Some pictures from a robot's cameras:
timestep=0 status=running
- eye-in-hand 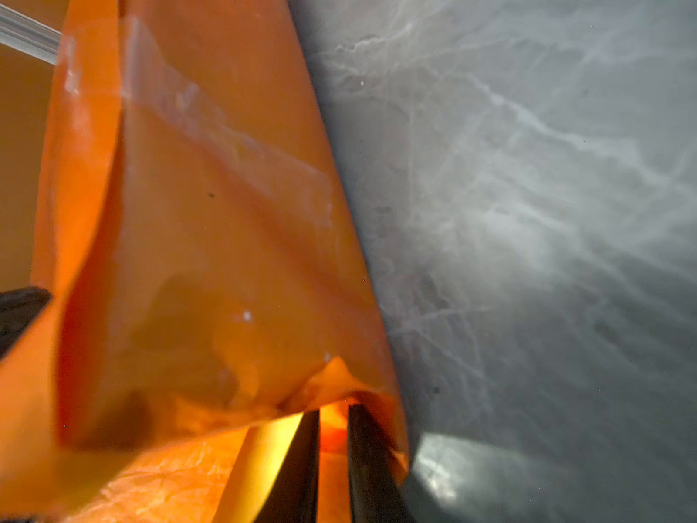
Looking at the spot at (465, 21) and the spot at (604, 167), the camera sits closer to the spot at (604, 167).
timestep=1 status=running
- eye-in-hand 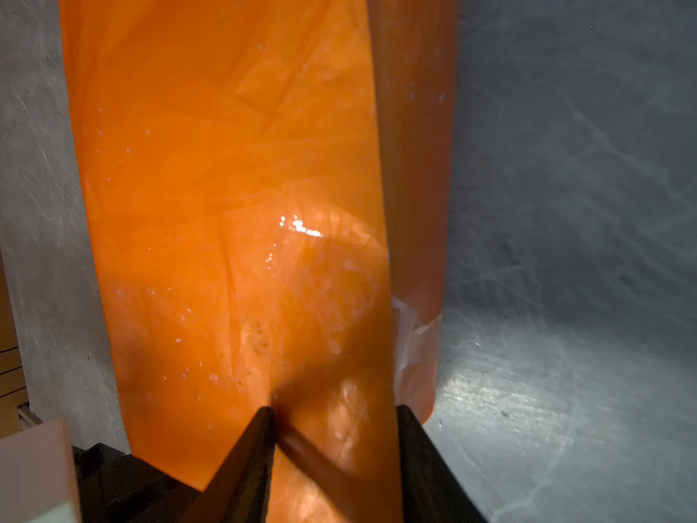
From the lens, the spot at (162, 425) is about 0.115 m away.
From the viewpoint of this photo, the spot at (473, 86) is 0.119 m away.
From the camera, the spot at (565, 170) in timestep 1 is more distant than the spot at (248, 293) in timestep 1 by 0.029 m.
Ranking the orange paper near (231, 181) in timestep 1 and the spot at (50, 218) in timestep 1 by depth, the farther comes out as the spot at (50, 218) in timestep 1.
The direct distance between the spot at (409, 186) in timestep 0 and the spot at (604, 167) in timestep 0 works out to 0.045 m.
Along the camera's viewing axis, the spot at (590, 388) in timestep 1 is 0.120 m out.
